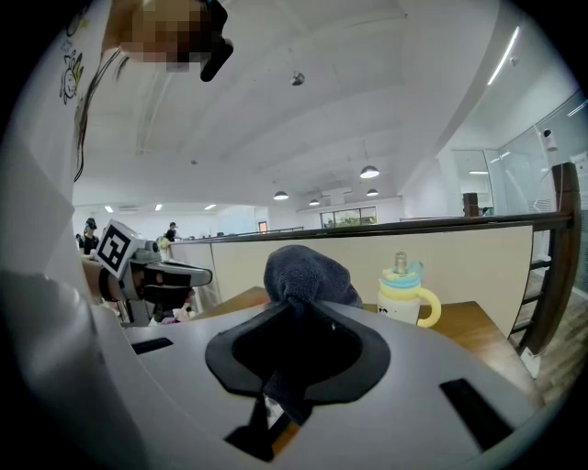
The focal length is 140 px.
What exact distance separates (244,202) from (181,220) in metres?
2.464

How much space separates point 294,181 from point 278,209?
53.48 inches

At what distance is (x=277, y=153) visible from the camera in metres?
3.954

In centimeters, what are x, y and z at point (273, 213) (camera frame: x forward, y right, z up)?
(564.5, -117.1, 82.7)

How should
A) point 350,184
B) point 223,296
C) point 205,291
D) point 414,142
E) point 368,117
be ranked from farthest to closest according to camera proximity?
point 350,184
point 368,117
point 414,142
point 205,291
point 223,296

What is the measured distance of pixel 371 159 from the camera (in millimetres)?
4214

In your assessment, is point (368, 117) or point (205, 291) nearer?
point (205, 291)

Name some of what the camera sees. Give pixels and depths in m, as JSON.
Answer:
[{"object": "cloth", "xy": [308, 274], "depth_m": 0.104}]

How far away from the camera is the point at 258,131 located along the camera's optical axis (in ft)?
9.821

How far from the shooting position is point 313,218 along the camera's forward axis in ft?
20.395

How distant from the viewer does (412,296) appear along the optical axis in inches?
10.18

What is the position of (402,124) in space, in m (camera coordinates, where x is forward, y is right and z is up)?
(2.440, 2.531, 2.727)

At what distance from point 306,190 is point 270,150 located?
2710 mm

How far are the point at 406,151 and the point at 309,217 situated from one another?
14.529 feet

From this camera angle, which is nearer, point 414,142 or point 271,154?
point 414,142

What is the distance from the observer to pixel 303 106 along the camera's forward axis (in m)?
2.393

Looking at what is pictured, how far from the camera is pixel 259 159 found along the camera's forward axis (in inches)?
161.90

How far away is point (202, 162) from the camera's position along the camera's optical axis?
139.67 inches
